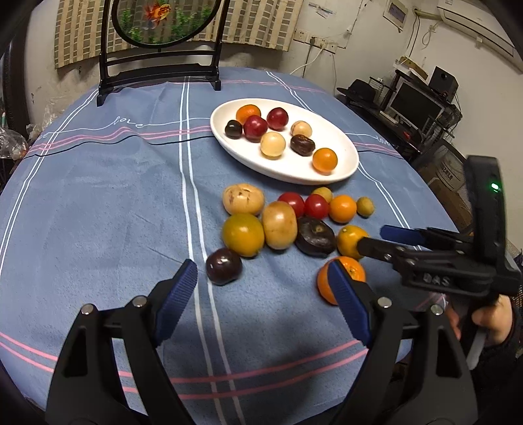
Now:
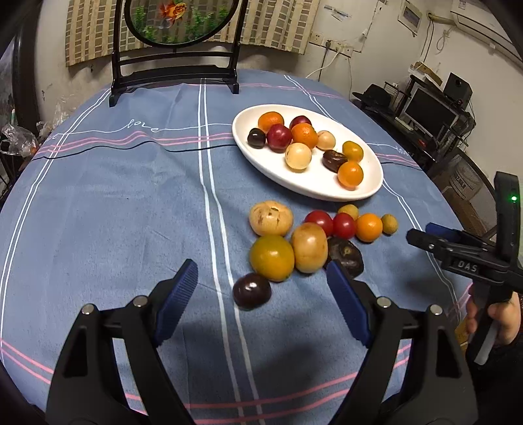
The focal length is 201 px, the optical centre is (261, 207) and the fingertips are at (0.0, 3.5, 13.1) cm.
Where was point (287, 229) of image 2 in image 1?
[258, 208]
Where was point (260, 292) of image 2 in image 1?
[231, 266]
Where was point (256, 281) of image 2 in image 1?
[227, 256]
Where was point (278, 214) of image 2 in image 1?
[248, 194]
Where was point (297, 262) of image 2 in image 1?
[267, 238]
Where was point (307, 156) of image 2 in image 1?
[281, 143]
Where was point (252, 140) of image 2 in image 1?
[229, 131]
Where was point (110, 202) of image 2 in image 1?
[97, 191]
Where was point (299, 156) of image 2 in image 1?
[273, 144]
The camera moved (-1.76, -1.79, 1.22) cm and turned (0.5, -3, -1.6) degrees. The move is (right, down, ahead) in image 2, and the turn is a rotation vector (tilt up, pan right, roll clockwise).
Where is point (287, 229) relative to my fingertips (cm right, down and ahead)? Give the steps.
In image 1: (258, 208)
Lens distortion: small
Corrected for the turn = (258, 208) rotated by (-0.5, 3, 1.6) degrees = (268, 210)
Disparity in x = 268 - 287 = -19 px
Pixels from centre = 268 - 261 = 7 px
Depth = (focal length × move right - pixels from centre × move ahead) / disparity = (201 × (-1.76) - 7 × 1.22) / (-19) = (-353.76 - 8.54) / (-19) = -362.3 / (-19) = 19.1 cm
Right of the camera = (x - centre x) × depth / focal length = (287 - 261) × 19.1 / 201 = 2.5 cm
Down from the camera = (y - centre y) × depth / focal length = (229 - 207) × 19.1 / 201 = 2.1 cm
Offset = (right, down, depth) - fingertips = (2.5, 2.1, 19.1) - (0.0, 3.5, 13.1) = (2.5, -1.4, 6.0) cm
Between the fingers? no
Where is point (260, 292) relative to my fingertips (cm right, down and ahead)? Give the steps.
In image 1: (231, 266)
Lens distortion: too large to triangulate
Estimated depth ≈ 14.6 cm
Right of the camera ≈ 0.0 cm
Down from the camera ≈ 6.5 cm
Offset = (right, down, depth) - fingertips = (0.0, 6.5, 14.6) - (0.0, 3.5, 13.1) = (0.0, 3.0, 1.5) cm
Between the fingers? no
